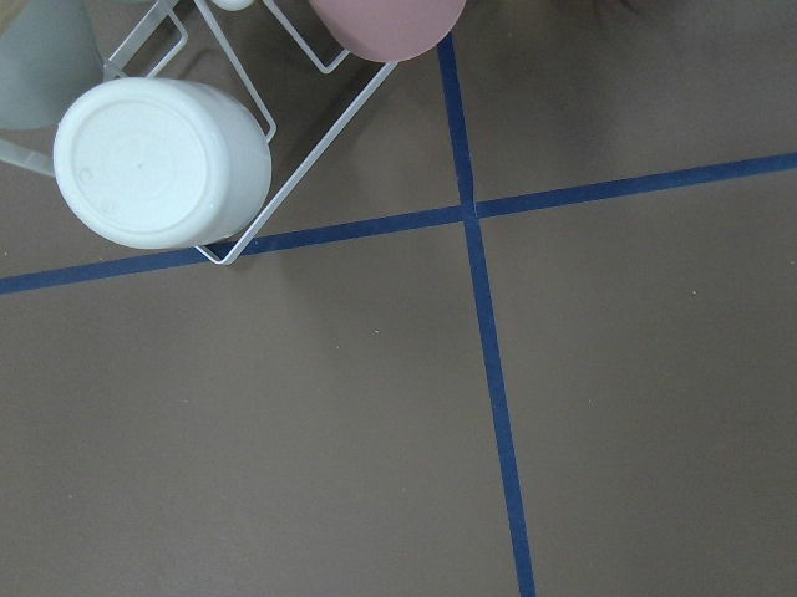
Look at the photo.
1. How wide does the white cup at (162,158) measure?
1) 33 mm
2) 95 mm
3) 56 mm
3
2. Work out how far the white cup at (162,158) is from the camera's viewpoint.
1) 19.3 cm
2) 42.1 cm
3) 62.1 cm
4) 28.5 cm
1
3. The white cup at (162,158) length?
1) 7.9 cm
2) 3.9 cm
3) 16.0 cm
1
